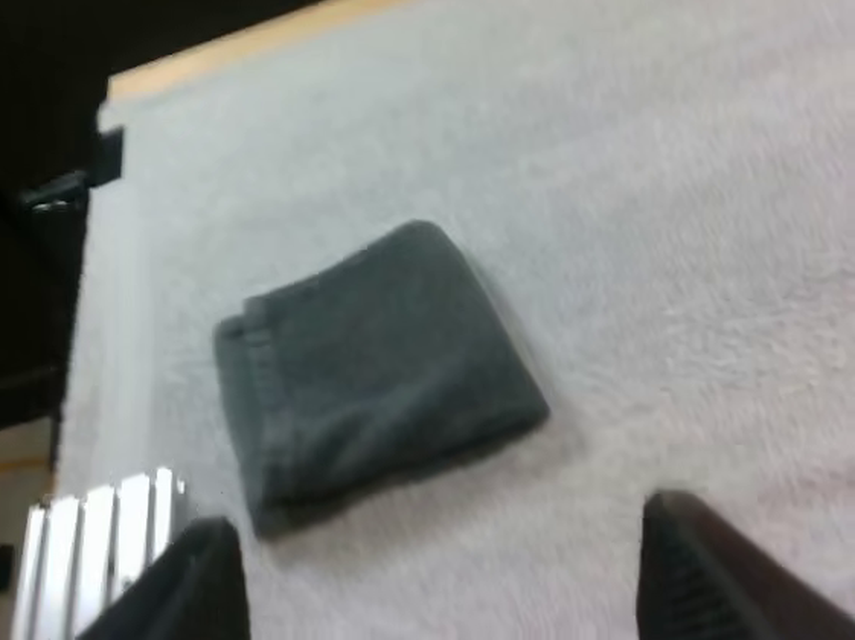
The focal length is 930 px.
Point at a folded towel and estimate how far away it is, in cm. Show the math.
Location: (368, 374)
Edge pixels: (230, 433), (498, 314)
Span in pixels = sqrt((498 - 230)^2 + (433 - 314)^2) = 293 px
Actual span: about 14.3 cm
Depth = focal length * actual span / span in pixels = 930 * 14.3 / 293 = 45.4 cm
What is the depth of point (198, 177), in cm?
62.8
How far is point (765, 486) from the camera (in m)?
0.371
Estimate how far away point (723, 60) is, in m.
0.550
